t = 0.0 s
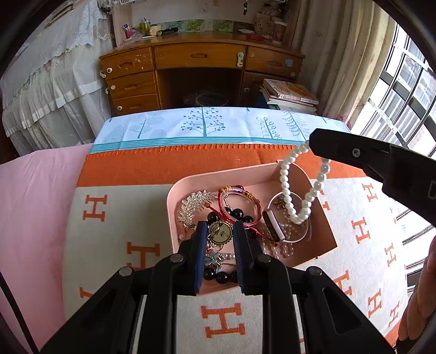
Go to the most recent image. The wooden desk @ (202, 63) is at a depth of 0.719 meters.
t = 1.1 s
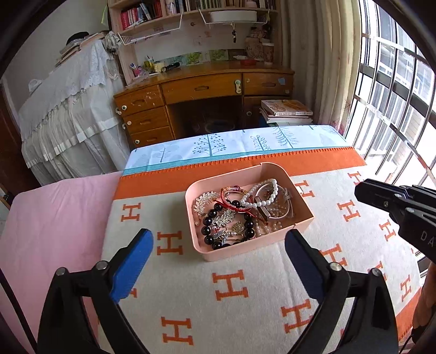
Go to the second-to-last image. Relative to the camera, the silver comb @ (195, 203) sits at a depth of 0.202 meters.
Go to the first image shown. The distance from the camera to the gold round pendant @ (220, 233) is 0.119 meters.
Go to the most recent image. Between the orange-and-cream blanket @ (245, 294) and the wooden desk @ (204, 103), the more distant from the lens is the wooden desk.
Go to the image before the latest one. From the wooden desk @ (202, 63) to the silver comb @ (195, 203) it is 0.848 meters.
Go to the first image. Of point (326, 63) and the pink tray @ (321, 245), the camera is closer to the pink tray @ (321, 245).
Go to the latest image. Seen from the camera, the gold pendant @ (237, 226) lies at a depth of 0.262 meters.
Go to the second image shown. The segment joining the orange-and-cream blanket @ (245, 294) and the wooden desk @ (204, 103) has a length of 1.326 meters.
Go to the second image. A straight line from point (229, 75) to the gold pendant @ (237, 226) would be 0.899 meters long.
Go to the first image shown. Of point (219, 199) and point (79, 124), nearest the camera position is point (219, 199).
